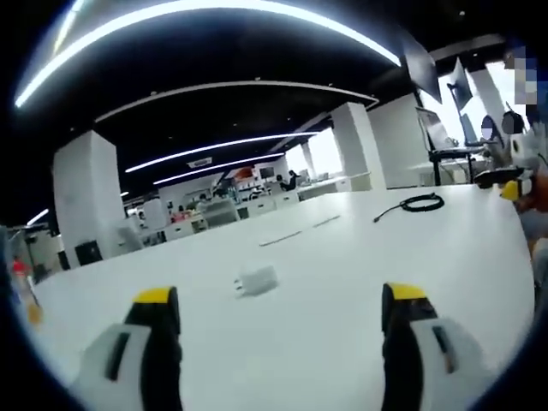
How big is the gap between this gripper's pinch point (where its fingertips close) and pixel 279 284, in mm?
164

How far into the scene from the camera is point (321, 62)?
2334mm

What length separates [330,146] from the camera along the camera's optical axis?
5332 mm

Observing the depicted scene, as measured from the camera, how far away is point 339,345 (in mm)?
120

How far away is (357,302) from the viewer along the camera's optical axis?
0.567ft

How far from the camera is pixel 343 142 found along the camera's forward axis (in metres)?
4.381

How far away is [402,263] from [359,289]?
0.279 ft

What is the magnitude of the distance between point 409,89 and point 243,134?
4927mm

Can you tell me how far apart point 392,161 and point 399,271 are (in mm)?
5238

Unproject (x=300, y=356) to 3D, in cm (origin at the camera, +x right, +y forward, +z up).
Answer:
(2.1, 11.9, -13.9)

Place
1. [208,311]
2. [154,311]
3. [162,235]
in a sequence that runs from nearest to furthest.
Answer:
1. [154,311]
2. [208,311]
3. [162,235]

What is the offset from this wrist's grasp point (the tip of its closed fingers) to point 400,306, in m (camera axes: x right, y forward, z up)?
(0.065, -0.060, -0.002)

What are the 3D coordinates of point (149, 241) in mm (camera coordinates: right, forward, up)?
(-1868, 2098, -547)

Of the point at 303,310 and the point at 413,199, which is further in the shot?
the point at 413,199

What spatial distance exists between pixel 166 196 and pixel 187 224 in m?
3.541

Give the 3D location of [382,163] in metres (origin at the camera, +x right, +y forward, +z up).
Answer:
(3.078, 4.572, 1.186)

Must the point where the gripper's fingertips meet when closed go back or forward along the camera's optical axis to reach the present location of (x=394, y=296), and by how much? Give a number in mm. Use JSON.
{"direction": "back", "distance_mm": 51}

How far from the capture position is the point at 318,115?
4.646 metres

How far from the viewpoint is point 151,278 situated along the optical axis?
379mm

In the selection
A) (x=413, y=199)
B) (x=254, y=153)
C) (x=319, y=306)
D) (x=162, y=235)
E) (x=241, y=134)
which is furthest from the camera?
(x=254, y=153)

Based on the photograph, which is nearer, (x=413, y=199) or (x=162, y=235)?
(x=413, y=199)

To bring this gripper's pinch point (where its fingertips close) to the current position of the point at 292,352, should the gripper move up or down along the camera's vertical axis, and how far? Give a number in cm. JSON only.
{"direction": "down", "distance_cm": 9.0}

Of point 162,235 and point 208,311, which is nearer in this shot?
point 208,311

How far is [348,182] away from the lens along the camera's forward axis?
3294 mm

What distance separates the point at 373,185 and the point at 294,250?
430.6 centimetres

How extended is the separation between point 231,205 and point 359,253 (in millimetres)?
1922

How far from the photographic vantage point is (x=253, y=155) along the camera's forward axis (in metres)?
5.441
